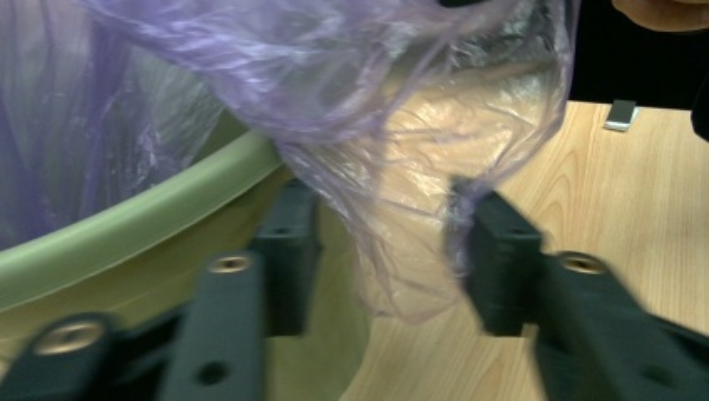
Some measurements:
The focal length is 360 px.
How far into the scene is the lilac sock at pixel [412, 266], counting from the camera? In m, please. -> This photo doesn't show any lilac sock.
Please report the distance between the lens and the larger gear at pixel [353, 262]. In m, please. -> No larger gear in view, so I can't say.
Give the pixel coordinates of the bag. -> [393, 167]
